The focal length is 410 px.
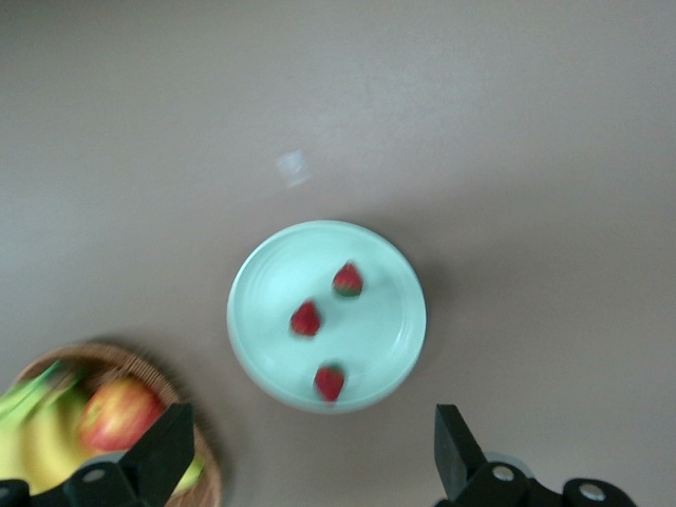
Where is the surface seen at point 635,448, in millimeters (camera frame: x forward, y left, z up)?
(437, -317, -205)

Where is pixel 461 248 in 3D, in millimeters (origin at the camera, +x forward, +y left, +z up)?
(406, -119, 9)

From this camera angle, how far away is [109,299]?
1.480ft

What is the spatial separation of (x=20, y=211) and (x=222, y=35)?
0.288 meters

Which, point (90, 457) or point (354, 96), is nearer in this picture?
point (354, 96)

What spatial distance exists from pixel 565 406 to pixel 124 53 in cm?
57.4

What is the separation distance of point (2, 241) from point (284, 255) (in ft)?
1.043

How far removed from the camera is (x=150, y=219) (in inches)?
16.77

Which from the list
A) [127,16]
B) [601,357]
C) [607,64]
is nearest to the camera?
[607,64]

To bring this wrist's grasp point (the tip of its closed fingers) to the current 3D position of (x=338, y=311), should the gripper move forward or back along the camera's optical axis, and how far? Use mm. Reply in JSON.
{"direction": "forward", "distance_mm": 262}

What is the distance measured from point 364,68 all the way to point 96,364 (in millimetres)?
419

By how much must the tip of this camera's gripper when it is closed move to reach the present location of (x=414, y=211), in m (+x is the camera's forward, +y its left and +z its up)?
(0.237, -0.082, 0.108)

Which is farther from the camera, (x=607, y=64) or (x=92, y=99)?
(x=92, y=99)

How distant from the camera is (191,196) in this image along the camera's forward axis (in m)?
0.417

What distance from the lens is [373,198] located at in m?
0.402

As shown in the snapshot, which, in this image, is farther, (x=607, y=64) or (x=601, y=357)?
(x=601, y=357)

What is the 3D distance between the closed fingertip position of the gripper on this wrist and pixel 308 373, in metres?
0.284

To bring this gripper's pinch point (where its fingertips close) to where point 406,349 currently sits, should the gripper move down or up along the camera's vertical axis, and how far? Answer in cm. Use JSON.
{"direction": "down", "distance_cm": 3.0}

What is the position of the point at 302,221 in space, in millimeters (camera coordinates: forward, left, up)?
(413, 39, 37)

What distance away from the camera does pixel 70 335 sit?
466 millimetres

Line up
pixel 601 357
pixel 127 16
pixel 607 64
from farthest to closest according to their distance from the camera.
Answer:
pixel 601 357 > pixel 127 16 > pixel 607 64

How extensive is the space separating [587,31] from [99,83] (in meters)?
0.455

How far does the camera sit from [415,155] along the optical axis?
389mm

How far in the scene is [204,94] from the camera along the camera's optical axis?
0.392 m

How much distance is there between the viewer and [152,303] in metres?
0.448

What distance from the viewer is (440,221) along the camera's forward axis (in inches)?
15.79

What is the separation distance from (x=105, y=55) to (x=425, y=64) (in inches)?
12.05
